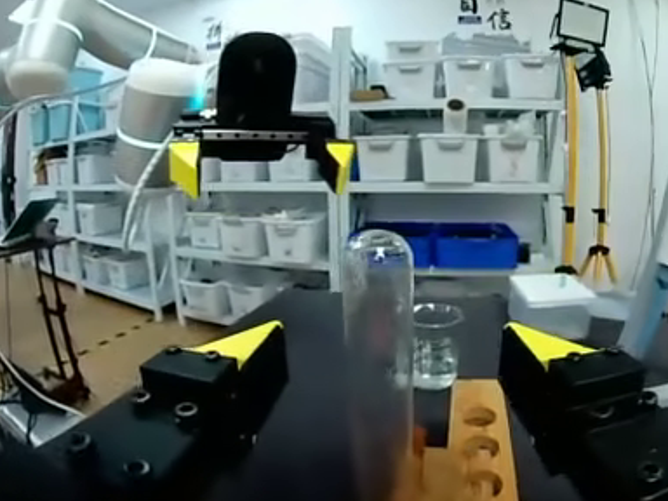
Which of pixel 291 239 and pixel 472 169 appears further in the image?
pixel 291 239

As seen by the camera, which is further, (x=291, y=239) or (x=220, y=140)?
(x=291, y=239)

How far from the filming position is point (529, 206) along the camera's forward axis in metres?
2.056

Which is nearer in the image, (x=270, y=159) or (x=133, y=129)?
(x=270, y=159)

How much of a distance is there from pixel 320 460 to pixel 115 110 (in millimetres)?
2995

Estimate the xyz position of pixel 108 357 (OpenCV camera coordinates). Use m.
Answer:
(-1.360, 0.675, 1.833)

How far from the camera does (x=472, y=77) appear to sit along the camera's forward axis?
62.85 inches

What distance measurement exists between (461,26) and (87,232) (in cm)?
332.9

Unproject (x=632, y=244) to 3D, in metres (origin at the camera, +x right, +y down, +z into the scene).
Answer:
(1.941, 0.034, 1.839)

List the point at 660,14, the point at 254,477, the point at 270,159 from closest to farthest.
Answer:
the point at 254,477 → the point at 270,159 → the point at 660,14

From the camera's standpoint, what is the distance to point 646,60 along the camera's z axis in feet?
5.120

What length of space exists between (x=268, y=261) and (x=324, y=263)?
311mm

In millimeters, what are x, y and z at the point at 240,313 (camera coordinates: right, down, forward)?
(-587, 403, 2235)

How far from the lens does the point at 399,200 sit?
2316mm

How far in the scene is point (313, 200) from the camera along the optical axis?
2.351m

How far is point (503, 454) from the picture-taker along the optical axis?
0.507 feet

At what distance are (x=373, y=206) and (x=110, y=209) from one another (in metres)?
2.277

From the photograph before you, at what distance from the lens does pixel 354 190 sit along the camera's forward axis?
1850mm

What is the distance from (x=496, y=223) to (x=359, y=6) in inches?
69.84

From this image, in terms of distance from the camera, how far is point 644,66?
1.579 m

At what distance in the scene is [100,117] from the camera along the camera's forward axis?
2.868 m

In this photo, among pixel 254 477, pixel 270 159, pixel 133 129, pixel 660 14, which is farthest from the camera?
pixel 660 14

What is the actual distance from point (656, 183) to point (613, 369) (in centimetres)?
266.3
